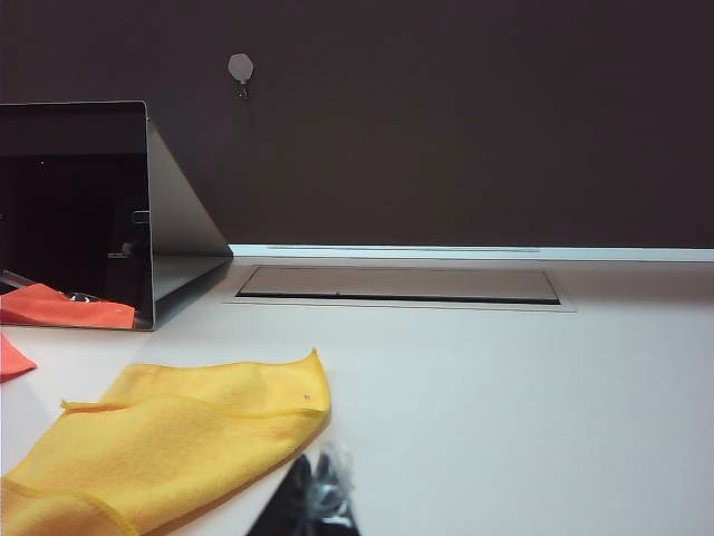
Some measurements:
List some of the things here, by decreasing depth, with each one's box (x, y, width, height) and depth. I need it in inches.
- red cloth: [0, 284, 135, 44]; 21.6 in
- red cloth: [0, 334, 37, 48]; 18.3 in
- yellow cloth: [2, 351, 328, 185]; 13.2 in

